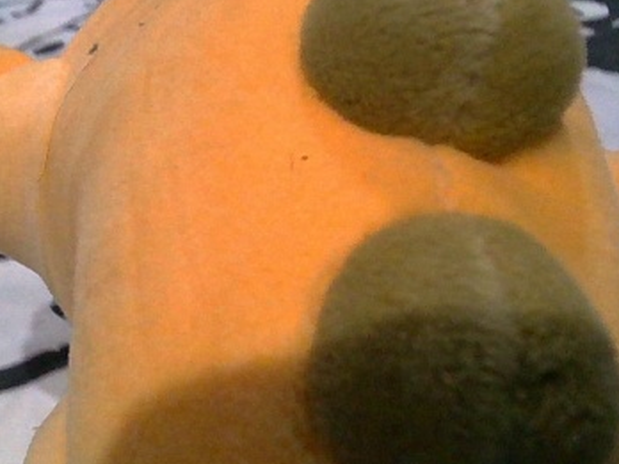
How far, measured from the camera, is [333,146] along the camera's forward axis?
0.211 feet

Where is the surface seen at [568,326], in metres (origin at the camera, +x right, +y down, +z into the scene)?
(0.018, 0.006, 0.051)

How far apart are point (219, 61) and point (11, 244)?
0.282 ft

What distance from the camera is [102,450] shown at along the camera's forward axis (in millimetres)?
59

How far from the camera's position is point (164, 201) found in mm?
68

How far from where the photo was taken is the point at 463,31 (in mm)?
61

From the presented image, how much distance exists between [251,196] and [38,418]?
0.194m

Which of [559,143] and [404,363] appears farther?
[559,143]

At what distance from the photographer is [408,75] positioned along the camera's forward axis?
0.062m

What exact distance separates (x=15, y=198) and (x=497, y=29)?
0.104 m

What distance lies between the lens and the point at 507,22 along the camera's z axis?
0.061 m

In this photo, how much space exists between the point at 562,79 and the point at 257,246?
30mm

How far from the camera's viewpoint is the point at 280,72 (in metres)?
0.072

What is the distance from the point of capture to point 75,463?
0.063 meters

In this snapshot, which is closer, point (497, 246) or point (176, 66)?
point (497, 246)

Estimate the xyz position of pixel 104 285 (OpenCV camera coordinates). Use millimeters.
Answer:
(-20, 5, 69)

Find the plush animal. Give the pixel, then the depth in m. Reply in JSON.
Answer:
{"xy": [257, 258], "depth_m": 0.060}
